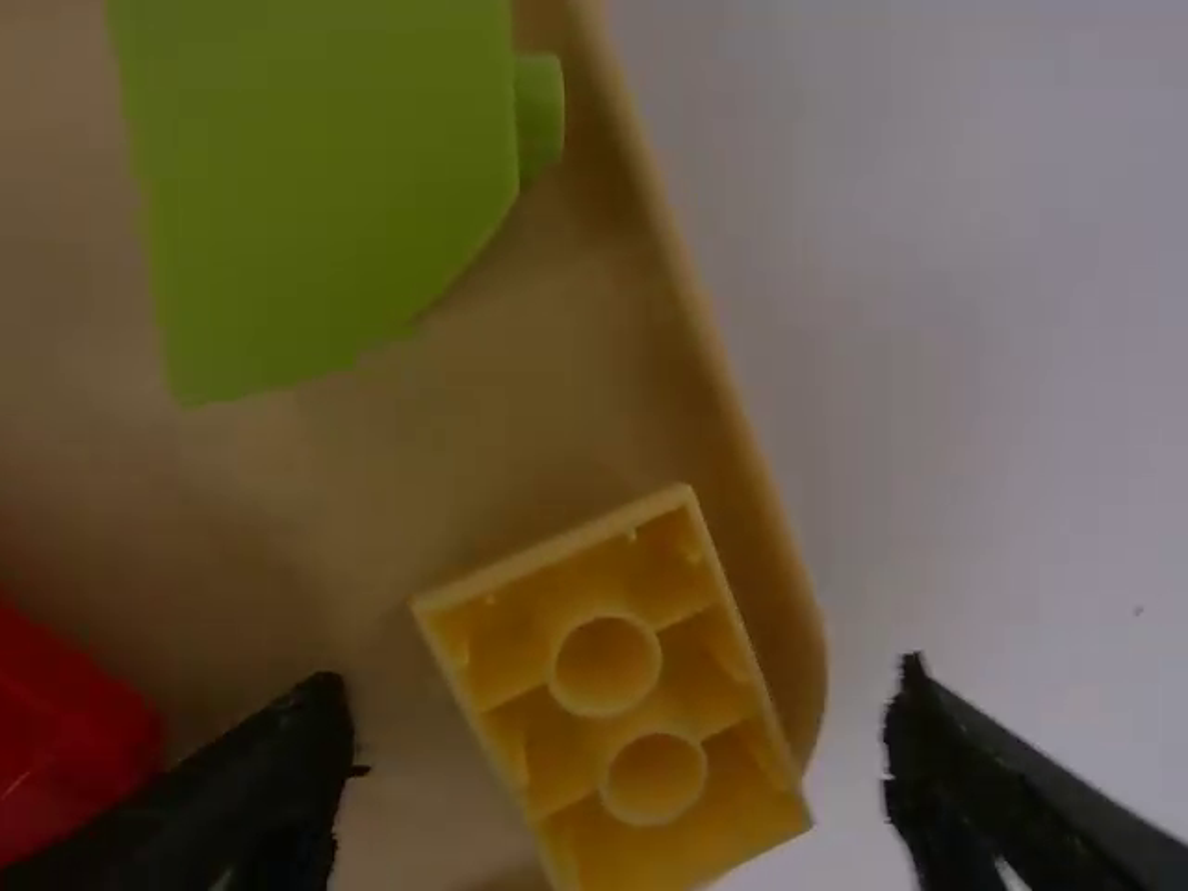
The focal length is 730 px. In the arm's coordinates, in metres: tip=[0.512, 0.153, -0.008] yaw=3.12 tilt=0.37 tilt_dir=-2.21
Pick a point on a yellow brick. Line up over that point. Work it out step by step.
Yellow brick: at (654, 776)
Spot straight below the gripper: (613, 715)
Error right in the picture ≈ 0.003 m
Error up in the picture ≈ -0.004 m
Picture right, in the arm's axes = (cos(yaw), sin(yaw)) = (cos(3.12), sin(3.12)) = (-1.000, 0.022)
Picture up, in the arm's axes = (-sin(yaw), cos(yaw)) = (-0.022, -1.000)
Move = error right × picture right + error up × picture up = 0.003 × (-1.000, 0.022) + (-0.004) × (-0.022, -1.000) = (-0.003, 0.004) m
New position = tip + move = (0.512, 0.153) + (-0.003, 0.004) = (0.509, 0.157) m
Length of the move = √((-0.003)² + 0.004²) = 0.005 m
Lined up before moving (within 0.02 m)? 0.005 < 0.02, so yes
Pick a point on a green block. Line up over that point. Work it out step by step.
Green block: at (336, 186)
Spot straight below the gripper: (613, 715)
Error right in the picture ≈ -0.028 m
Error up in the picture ≈ 0.060 m
Picture right, in the arm's axes = (cos(yaw), sin(yaw)) = (cos(3.12), sin(3.12)) = (-1.000, 0.022)
Picture up, in the arm's axes = (-sin(yaw), cos(yaw)) = (-0.022, -1.000)
Move = error right × picture right + error up × picture up = -0.028 × (-1.000, 0.022) + 0.060 × (-0.022, -1.000) = (0.027, -0.061) m
New position = tip + move = (0.512, 0.153) + (0.027, -0.061) = (0.539, 0.092) m
Length of the move = √(0.027² + (-0.061)²) = 0.067 m
Lined up before moving (within 0.02 m)? 0.067 ≥ 0.02, so no
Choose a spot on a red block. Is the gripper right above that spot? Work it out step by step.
Red block: at (65, 726)
Spot straight below the gripper: (613, 715)
Error right in the picture ≈ -0.059 m
Error up in the picture ≈ 0.010 m
Picture right, in the arm's axes = (cos(yaw), sin(yaw)) = (cos(3.12), sin(3.12)) = (-1.000, 0.022)
Picture up, in the arm's axes = (-sin(yaw), cos(yaw)) = (-0.022, -1.000)
Move = error right × picture right + error up × picture up = -0.059 × (-1.000, 0.022) + 0.010 × (-0.022, -1.000) = (0.059, -0.011) m
New position = tip + move = (0.512, 0.153) + (0.059, -0.011) = (0.571, 0.142) m
Length of the move = √(0.059² + (-0.011)²) = 0.060 m
Lined up (within 0.02 m)? 0.060 ≥ 0.02, so no
